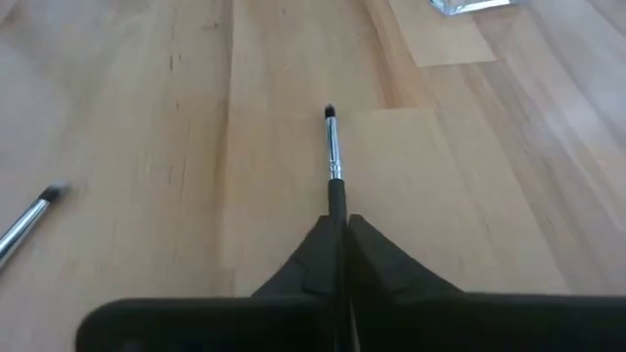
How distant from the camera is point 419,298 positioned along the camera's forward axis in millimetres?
58

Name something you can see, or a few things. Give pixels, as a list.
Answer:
- brush (333, 157)

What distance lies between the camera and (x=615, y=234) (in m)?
0.120

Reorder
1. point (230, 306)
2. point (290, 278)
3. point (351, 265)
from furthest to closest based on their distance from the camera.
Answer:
1. point (351, 265)
2. point (290, 278)
3. point (230, 306)

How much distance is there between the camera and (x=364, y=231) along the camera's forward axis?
9.4cm

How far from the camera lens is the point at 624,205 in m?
0.125

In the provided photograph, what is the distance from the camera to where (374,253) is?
7.8 centimetres

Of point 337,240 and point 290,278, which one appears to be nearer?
point 290,278

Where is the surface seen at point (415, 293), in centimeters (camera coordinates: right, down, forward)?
(2.0, 2.2, 6.0)

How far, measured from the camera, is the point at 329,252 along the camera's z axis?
7.8 centimetres

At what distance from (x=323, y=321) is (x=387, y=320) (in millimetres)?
35

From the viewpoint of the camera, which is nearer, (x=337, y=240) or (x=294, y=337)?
(x=294, y=337)

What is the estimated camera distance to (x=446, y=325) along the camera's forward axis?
0.144ft

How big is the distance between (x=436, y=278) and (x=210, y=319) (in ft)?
0.166

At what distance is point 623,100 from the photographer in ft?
0.484

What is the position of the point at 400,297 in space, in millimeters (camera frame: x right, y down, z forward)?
(17, 23, 61)

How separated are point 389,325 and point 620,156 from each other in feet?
0.463
